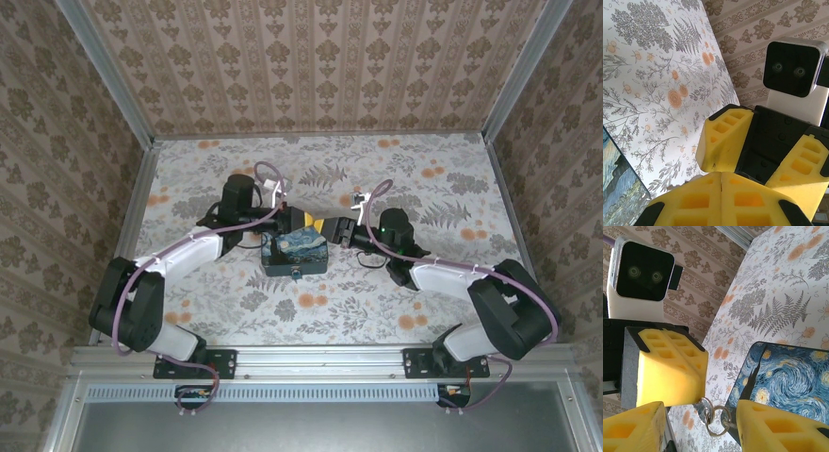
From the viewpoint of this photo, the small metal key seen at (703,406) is 10 centimeters away.
